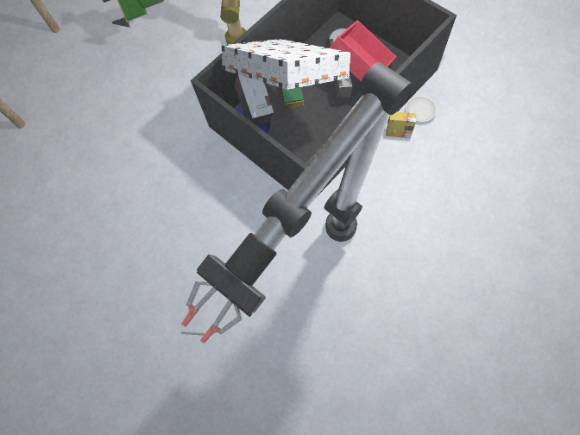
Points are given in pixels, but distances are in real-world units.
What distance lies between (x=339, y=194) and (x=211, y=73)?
0.490m

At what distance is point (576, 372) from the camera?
3.643 ft

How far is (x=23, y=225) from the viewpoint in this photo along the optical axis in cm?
134.0

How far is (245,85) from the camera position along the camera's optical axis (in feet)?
4.029

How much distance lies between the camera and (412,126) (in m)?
1.308

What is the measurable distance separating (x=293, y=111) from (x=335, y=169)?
0.624 meters

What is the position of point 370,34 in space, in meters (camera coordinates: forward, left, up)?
(1.352, -0.232, 0.526)

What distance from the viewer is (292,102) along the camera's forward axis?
1397 millimetres

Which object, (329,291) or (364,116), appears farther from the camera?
(329,291)

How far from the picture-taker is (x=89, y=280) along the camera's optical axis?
126.7 centimetres

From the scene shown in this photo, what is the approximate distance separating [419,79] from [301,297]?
27.83 inches

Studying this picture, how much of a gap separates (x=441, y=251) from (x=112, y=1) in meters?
1.381

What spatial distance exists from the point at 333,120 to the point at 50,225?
2.862ft

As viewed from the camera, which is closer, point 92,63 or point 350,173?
point 350,173

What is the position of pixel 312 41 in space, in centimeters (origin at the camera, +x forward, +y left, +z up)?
(151.4, -7.1, 56.5)

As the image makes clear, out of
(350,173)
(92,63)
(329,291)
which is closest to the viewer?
(350,173)

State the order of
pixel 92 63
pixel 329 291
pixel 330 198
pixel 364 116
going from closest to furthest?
pixel 364 116
pixel 330 198
pixel 329 291
pixel 92 63

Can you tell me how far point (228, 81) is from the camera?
1330mm

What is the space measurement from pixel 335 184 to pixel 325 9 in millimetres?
586

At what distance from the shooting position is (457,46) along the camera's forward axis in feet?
4.843

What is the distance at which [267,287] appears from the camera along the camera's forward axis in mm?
1230

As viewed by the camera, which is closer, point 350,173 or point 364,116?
point 364,116

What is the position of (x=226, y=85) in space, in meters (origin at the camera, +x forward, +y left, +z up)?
(1.336, 0.180, 0.374)
